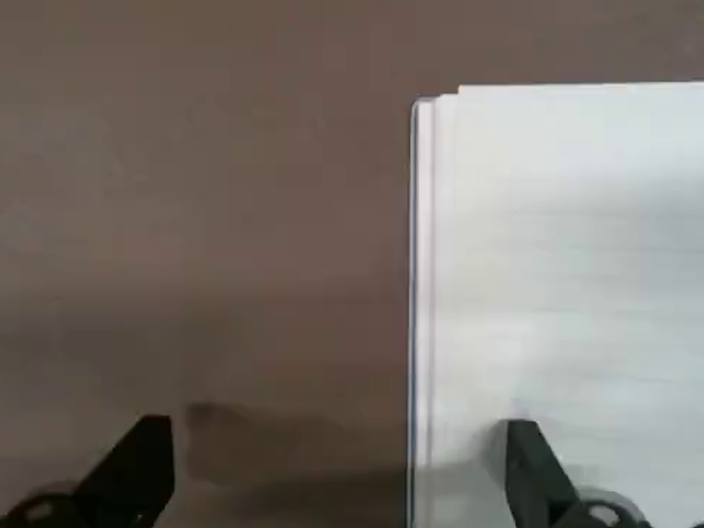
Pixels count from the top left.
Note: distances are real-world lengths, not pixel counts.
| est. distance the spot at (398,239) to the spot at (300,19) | 0.06 m. |
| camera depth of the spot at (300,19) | 0.15 m. |
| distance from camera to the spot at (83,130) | 0.16 m. |
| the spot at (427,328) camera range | 0.15 m. |
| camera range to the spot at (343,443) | 0.16 m. |
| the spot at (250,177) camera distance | 0.15 m. |
